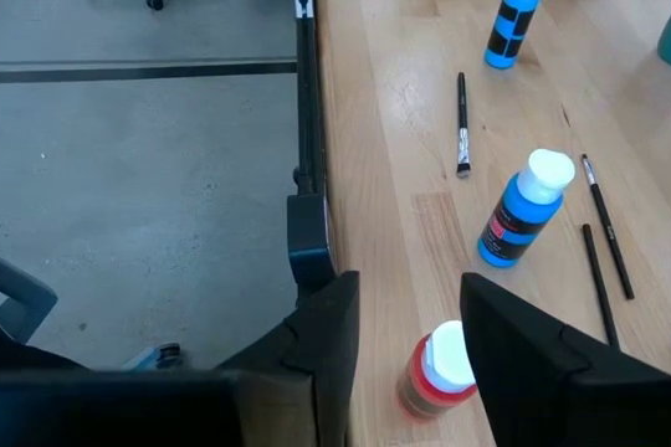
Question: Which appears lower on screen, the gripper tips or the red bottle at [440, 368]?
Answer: The red bottle at [440, 368]

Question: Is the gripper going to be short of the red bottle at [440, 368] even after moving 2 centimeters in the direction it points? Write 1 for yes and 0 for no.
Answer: 1

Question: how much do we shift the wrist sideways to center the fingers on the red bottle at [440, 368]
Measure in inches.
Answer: Right 0.6 inches

